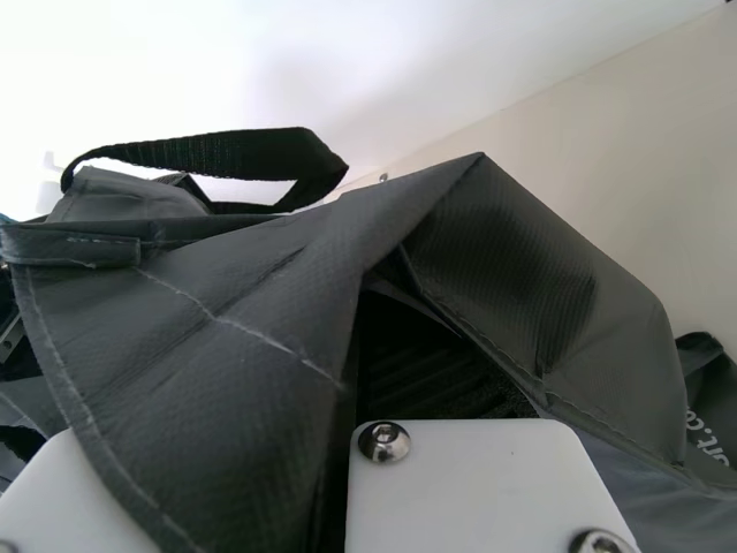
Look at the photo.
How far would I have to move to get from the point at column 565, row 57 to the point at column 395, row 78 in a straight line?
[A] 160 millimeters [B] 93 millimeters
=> A
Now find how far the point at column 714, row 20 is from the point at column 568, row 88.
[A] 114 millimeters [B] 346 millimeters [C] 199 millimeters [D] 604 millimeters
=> A
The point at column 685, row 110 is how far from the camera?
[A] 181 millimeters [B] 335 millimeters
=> B
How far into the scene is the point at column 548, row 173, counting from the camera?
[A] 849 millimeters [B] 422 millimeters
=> B
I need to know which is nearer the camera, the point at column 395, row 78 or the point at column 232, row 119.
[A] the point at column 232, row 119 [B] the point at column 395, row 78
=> B
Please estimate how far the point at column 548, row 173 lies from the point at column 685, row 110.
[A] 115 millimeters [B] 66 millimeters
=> A
